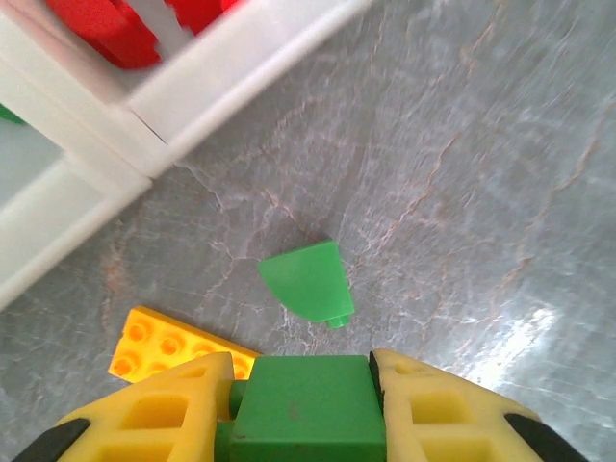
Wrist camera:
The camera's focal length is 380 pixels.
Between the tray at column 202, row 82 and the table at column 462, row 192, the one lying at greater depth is the table.
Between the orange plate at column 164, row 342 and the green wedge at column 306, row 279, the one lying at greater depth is the orange plate.
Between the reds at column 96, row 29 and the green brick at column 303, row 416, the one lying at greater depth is the reds.
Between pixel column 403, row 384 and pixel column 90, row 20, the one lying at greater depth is pixel column 90, row 20.
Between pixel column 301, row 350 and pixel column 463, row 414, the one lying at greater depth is pixel column 301, row 350.
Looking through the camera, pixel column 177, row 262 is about 17.9 centimeters away.
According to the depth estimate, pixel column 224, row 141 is 17.8 centimeters from the camera.
